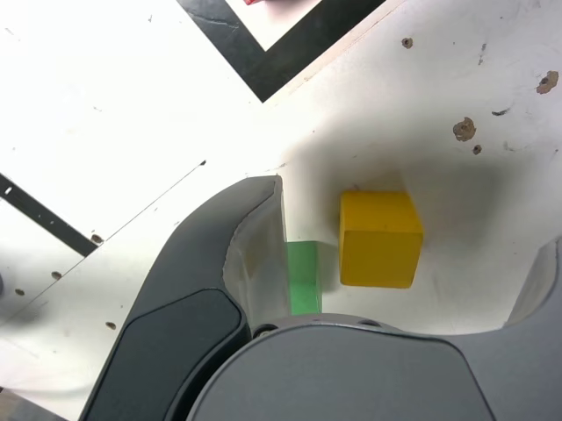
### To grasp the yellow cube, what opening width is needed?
About 4.0 centimeters across.

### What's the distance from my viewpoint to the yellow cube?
Approximately 17.2 centimeters.

